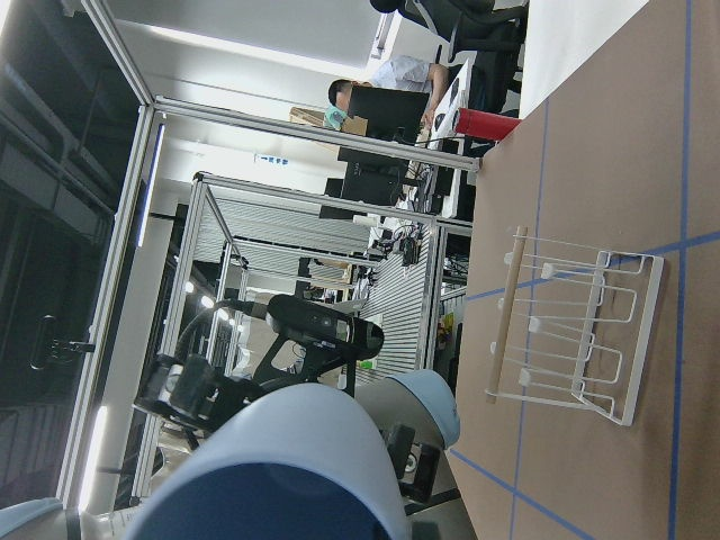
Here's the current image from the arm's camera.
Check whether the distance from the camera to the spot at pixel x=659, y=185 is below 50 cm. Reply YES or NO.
NO

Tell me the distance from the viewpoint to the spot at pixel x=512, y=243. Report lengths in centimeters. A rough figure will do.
Around 117 cm

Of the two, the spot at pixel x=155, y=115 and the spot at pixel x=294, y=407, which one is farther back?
The spot at pixel x=155, y=115

